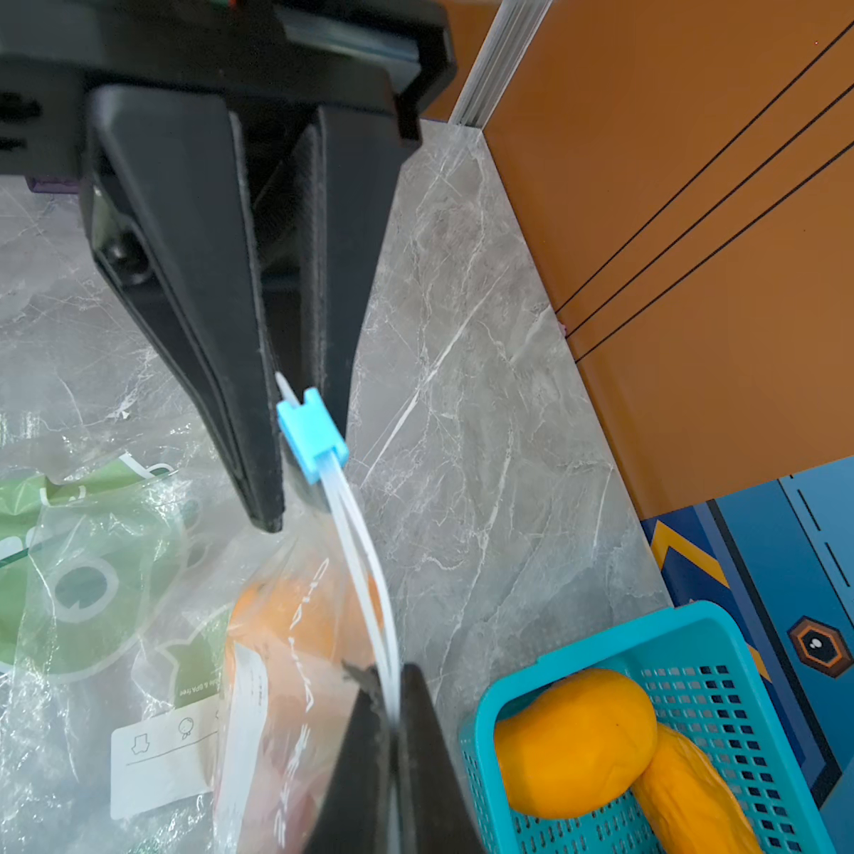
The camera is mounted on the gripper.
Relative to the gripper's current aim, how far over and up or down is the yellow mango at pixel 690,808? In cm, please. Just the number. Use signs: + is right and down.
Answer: 22.5, 32.4
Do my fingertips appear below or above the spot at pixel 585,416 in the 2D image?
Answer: below
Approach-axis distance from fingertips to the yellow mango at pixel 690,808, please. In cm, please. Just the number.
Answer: 14.2
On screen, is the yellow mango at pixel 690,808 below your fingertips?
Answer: yes
